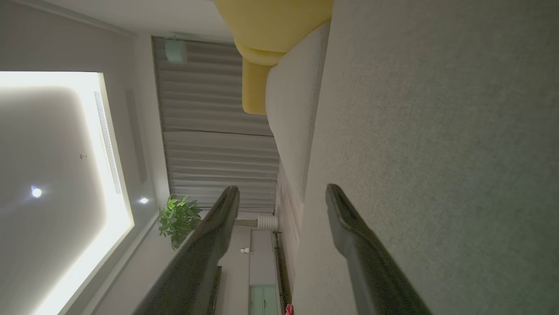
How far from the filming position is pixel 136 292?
2640 millimetres

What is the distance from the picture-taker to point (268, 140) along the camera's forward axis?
3930 millimetres

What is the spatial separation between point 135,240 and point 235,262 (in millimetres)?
1678

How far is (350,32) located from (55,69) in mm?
2965

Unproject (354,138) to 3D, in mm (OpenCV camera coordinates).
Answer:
(82, -39, 235)

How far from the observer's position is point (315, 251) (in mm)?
347

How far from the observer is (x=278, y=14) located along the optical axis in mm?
622

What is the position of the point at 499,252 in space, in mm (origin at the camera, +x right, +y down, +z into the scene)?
(106, 37, 99)

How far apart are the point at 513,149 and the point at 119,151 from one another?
381.6 cm

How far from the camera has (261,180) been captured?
4224 millimetres

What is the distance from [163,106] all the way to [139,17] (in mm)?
1647

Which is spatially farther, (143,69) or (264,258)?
(143,69)

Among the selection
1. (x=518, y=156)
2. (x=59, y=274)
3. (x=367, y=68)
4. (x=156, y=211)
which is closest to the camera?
(x=518, y=156)

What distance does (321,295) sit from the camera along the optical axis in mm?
317

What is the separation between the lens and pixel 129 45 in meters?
3.06

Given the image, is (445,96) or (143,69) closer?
(445,96)

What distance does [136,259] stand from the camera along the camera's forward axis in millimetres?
3116

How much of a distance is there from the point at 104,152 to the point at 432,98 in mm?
3531

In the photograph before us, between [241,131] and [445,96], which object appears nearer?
[445,96]

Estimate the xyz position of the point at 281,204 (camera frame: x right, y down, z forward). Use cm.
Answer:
(2.0, 48.7, 354.5)

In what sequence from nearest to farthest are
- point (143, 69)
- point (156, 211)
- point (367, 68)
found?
point (367, 68) → point (143, 69) → point (156, 211)

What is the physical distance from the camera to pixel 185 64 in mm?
3371

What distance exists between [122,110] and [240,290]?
3004 mm
